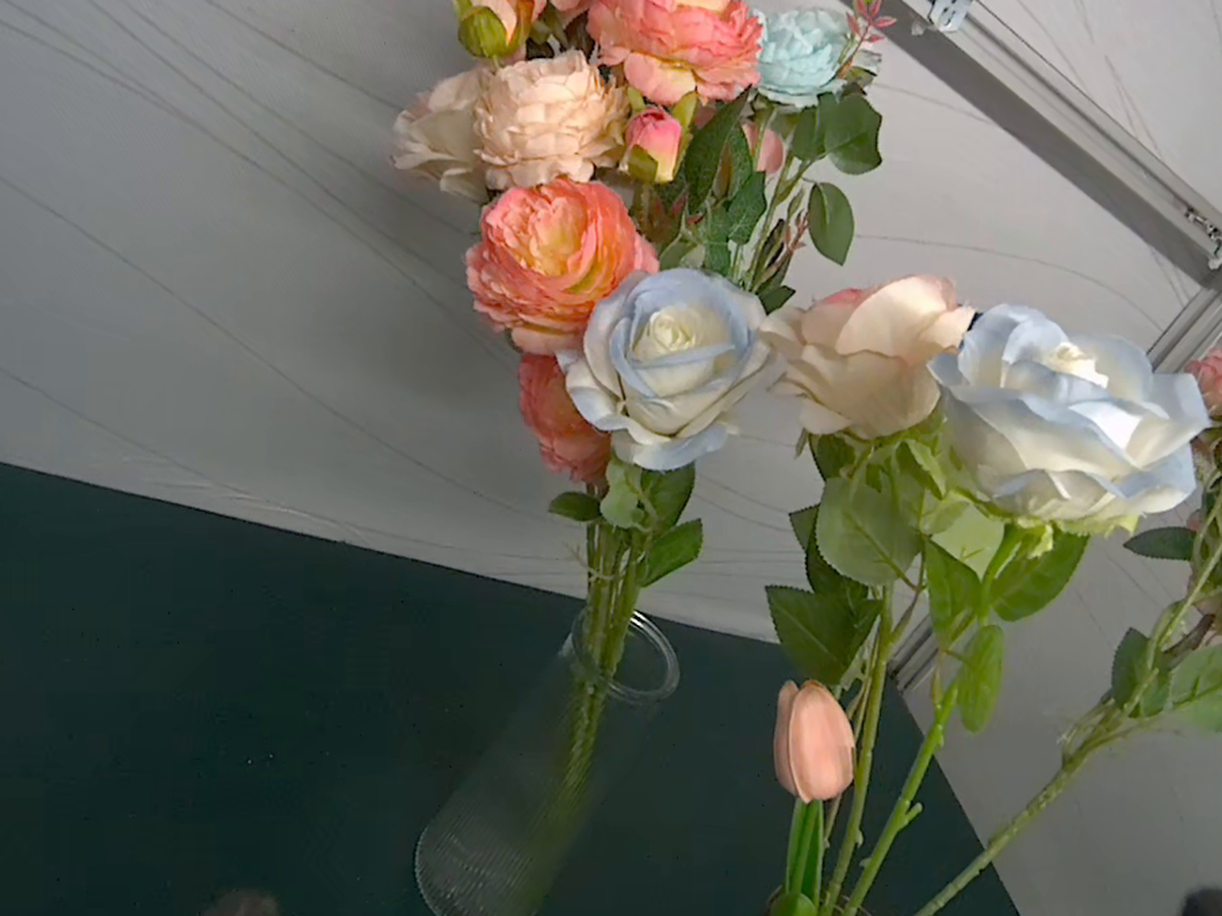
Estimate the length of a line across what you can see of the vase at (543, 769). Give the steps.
True size ≈ 6.7 cm
Endpoints: (497, 736), (593, 805)
Apparent size = √((593 - 497)² + (805 - 736)²) = 118 px
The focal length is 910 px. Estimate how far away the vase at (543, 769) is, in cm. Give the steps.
Distance from the camera = focal length · true size / apparent size = 910 · 6.7 / 118 = 51.7 cm
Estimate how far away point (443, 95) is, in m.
0.41
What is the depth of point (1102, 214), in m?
0.81
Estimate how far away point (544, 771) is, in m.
0.51
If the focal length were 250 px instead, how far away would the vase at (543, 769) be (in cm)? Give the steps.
Distance from the camera = focal length · true size / apparent size = 250 · 6.7 / 118 = 14.2 cm
